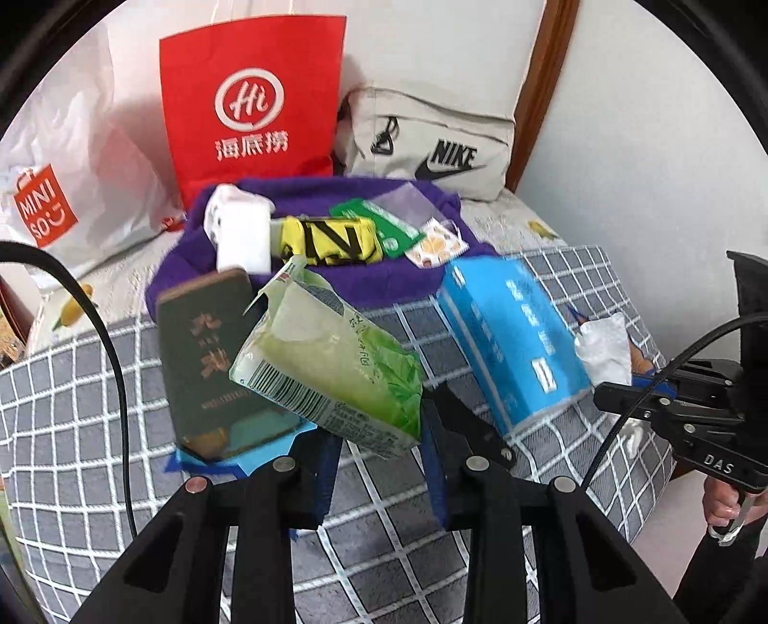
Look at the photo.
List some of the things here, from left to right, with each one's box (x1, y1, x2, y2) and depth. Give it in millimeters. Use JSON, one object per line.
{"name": "dark green book", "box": [157, 268, 303, 461], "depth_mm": 168}
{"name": "blue tissue pack", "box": [164, 421, 316, 479], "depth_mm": 177}
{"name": "green packet", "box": [229, 255, 423, 458], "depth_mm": 86}
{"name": "yellow black packet", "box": [280, 216, 383, 266], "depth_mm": 288}
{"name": "green packet", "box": [329, 199, 425, 258], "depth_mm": 333}
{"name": "white Nike bag", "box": [336, 85, 514, 201], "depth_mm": 357}
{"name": "blue tissue pack", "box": [438, 257, 590, 437], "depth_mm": 207}

